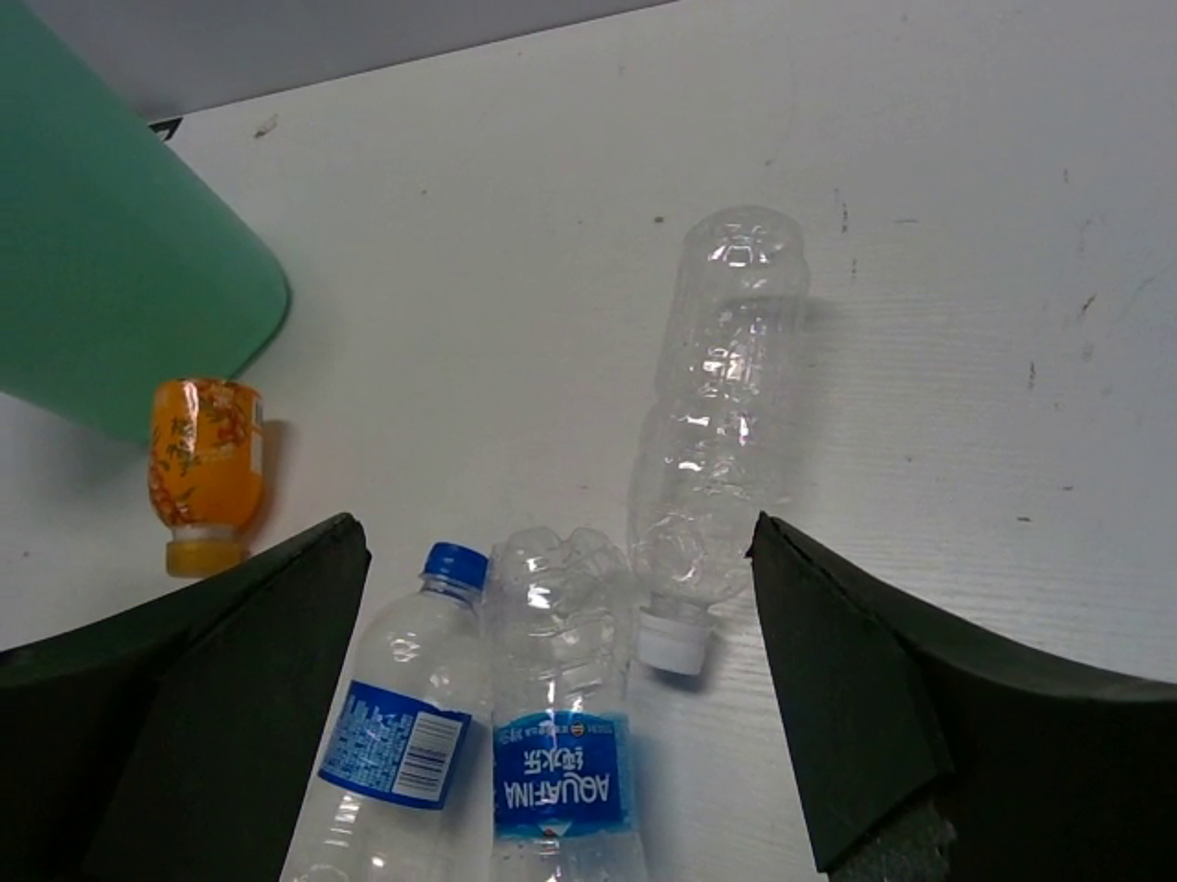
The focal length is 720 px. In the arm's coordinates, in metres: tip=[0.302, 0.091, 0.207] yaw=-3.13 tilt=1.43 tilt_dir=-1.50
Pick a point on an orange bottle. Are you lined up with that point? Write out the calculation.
Orange bottle: at (205, 467)
Spot straight below the gripper: (744, 708)
Offset right in the image ≈ -0.292 m
Offset up in the image ≈ 0.144 m
Image right, in the arm's axes = (cos(yaw), sin(yaw)) = (cos(-3.13), sin(-3.13)) = (-1.000, -0.012)
Image up, in the arm's axes = (-sin(yaw), cos(yaw)) = (0.012, -1.000)
Move = offset right × image right + offset up × image up = -0.292 × (-1.000, -0.012) + 0.144 × (0.012, -1.000) = (0.294, -0.140) m
Goal = tip + move = (0.302, 0.091) + (0.294, -0.140) = (0.596, -0.049) m
Length of the move = √(0.294² + (-0.140)²) = 0.326 m
Lined up (within 0.02 m)? 0.326 ≥ 0.02, so no
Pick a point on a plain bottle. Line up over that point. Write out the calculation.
Plain bottle: at (729, 423)
Spot straight below the gripper: (744, 708)
Offset right in the image ≈ 0.014 m (measured parallel to the ground, though from here the point appears left of the landing spot)
Offset up in the image ≈ 0.113 m
Image right, in the arm's axes = (cos(yaw), sin(yaw)) = (cos(-3.13), sin(-3.13)) = (-1.000, -0.012)
Image up, in the arm's axes = (-sin(yaw), cos(yaw)) = (0.012, -1.000)
Move = offset right × image right + offset up × image up = 0.014 × (-1.000, -0.012) + 0.113 × (0.012, -1.000) = (-0.013, -0.113) m
Goal = tip + move = (0.302, 0.091) + (-0.013, -0.113) = (0.289, -0.022) m
Length of the move = √((-0.013)² + (-0.113)²) = 0.114 m
Lined up before the move (within 0.02 m)? 0.114 ≥ 0.02, so no
